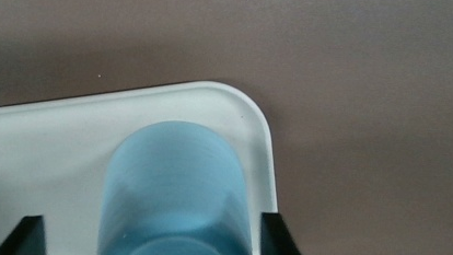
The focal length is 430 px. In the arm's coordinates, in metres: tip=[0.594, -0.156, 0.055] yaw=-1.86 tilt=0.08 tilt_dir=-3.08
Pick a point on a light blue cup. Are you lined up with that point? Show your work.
Light blue cup: pixel (175, 251)
Spot straight below the gripper: (154, 227)
Gap right in the image ≈ 0.008 m
Gap up in the image ≈ 0.011 m, ignoring height (the point only appears below the landing spot because of the viewpoint)
Image right, in the arm's axes = (cos(yaw), sin(yaw)) = (cos(-1.86), sin(-1.86)) = (-0.285, -0.958)
Image up, in the arm's axes = (-sin(yaw), cos(yaw)) = (0.958, -0.285)
Move = gap right * image right + gap up * image up = 0.008 * (-0.285, -0.958) + 0.011 * (0.958, -0.285) = (0.008, -0.011) m
New position = tip + move = (0.594, -0.156) + (0.008, -0.011) = (0.602, -0.167) m
Length of the move = sqrt(0.008^2 + (-0.011)^2) = 0.014 m
Lined up (within 0.02 m)? 0.014 < 0.02, so yes
